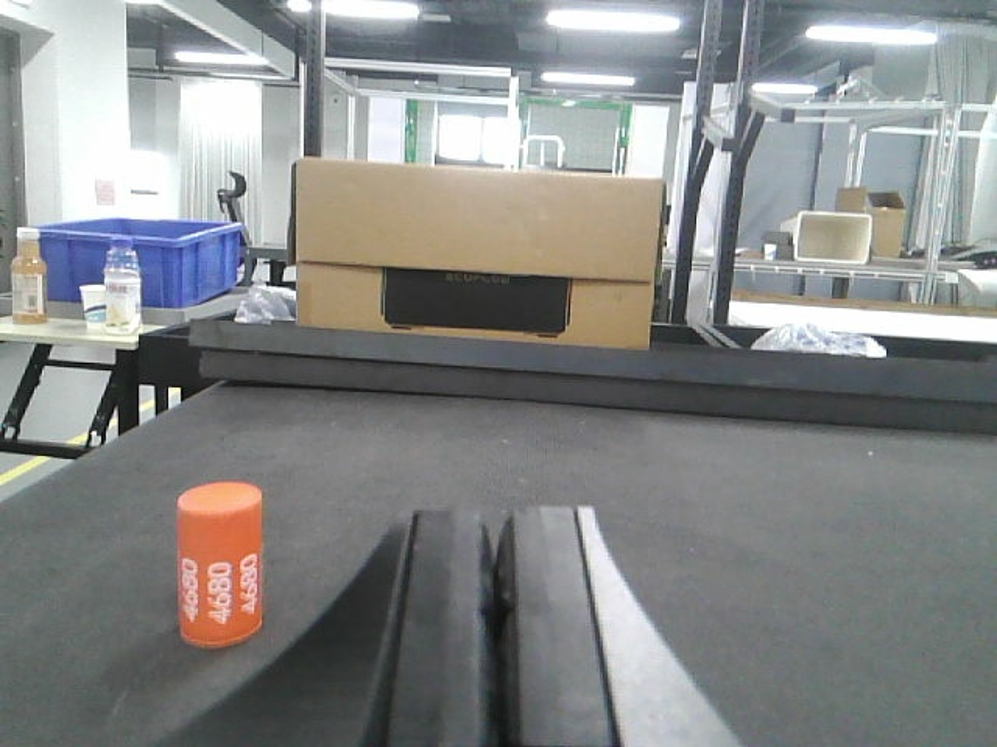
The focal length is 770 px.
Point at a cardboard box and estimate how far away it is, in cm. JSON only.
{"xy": [427, 249], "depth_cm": 94.1}
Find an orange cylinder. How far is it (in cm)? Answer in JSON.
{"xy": [220, 514], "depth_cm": 40.8}
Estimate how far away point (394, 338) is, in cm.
94.0
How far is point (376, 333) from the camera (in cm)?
94.1
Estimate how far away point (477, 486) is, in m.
0.669
